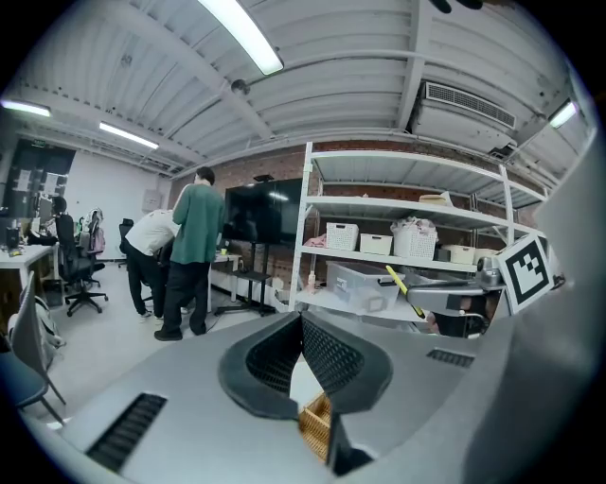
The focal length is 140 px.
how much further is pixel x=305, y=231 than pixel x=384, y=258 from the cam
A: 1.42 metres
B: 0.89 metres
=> B
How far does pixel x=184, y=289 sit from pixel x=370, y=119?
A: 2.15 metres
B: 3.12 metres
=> B
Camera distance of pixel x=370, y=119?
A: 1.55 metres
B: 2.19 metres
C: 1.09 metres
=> A
